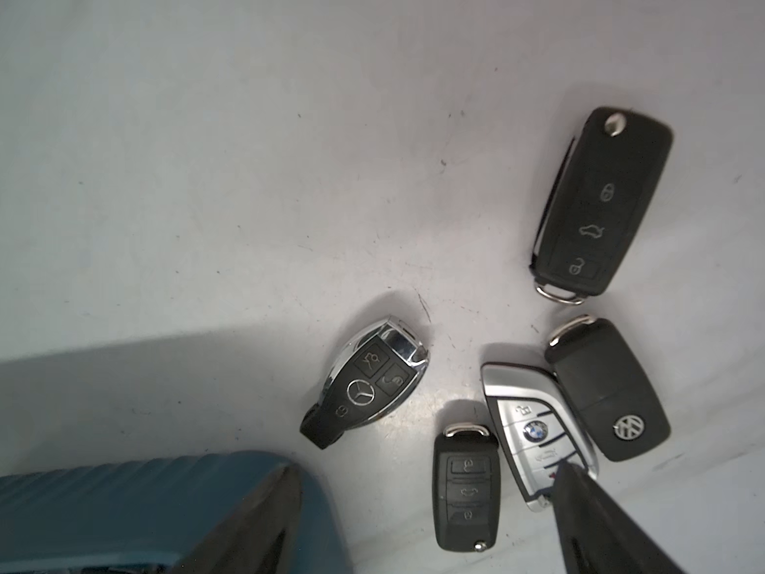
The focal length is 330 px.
[request] Suppose a robot drags the car key located at column 614, row 161 a little to the right. Relative to the image, is that away from the centre or toward the centre?
[reply] away from the centre
[request] Which side of the BMW key located at column 545, row 439 would you tap to send it away from the middle of the picture, left or right?
[reply] left
[request] To put the car key located at column 614, row 161 dead centre, is aiming the camera a bit more to the right the correct fix?
[reply] yes
